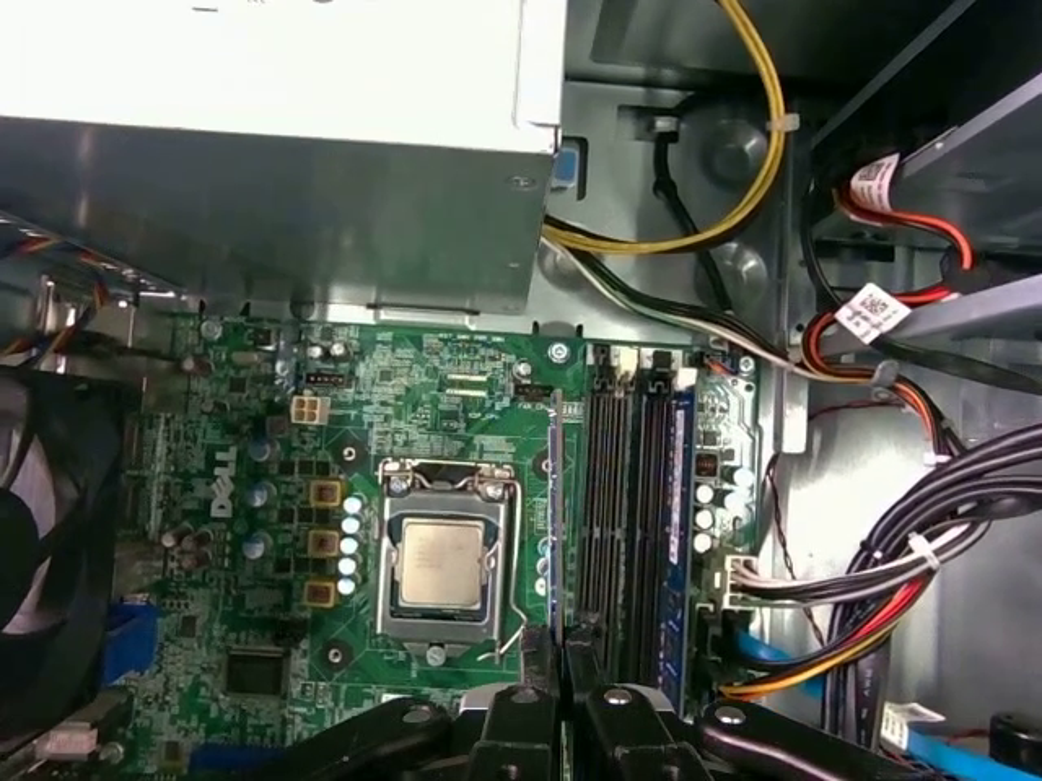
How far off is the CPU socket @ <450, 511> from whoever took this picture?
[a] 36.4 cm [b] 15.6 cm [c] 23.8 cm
c
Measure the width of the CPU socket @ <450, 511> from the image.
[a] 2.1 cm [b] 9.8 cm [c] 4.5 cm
c
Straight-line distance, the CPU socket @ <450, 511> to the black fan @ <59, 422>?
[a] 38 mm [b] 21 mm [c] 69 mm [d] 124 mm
d
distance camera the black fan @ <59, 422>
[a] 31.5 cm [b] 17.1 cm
b
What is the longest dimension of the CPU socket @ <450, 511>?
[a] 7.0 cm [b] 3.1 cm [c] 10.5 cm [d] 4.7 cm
a
